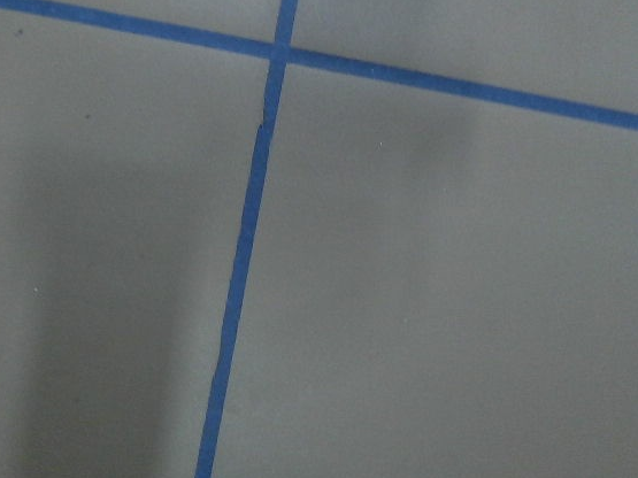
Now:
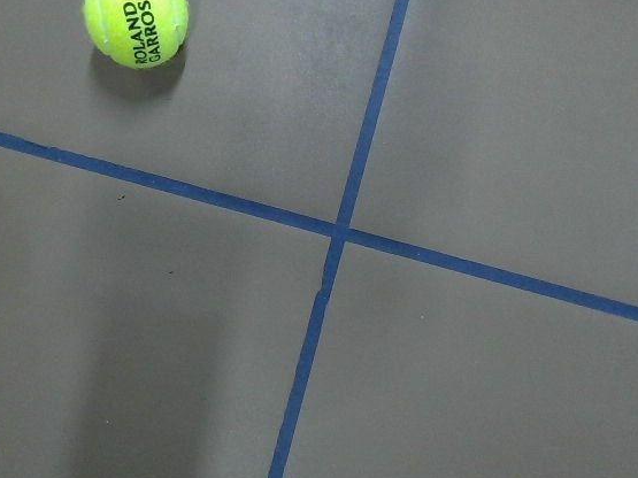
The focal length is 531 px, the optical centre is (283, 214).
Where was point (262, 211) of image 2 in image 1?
[186, 36]
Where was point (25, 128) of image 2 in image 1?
out of view
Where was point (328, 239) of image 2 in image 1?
[266, 62]
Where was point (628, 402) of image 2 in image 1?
[618, 221]
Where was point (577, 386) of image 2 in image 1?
[560, 207]
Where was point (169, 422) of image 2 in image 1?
[104, 283]
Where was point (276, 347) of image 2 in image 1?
[217, 191]
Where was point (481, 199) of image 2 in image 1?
[443, 0]
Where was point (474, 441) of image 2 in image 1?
[446, 276]
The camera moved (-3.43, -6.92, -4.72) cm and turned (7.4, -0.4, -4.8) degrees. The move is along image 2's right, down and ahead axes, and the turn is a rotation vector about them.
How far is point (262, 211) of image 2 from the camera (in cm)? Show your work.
Same point in image 1: (186, 36)
Lens distortion: small
Without the rotation = (186, 36) rotated by (-7.4, 0.4, 4.8) degrees = (205, 103)
Disparity in y = 103 − 211 = -108 px
Pixels from centre = 103 − 214 = -111 px
Depth = (focal length × move down − pixels from centre × move ahead) ÷ disparity = (531 × (-6.92) − (-111) × (-4.72)) ÷ (-108) = (-3674.52 − 523.92) ÷ (-108) = -4198.44 ÷ (-108) = 38.9 cm
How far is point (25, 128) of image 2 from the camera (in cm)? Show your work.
Same point in image 1: out of view, so can't triangulate
Estimated depth ≈ 38.8 cm
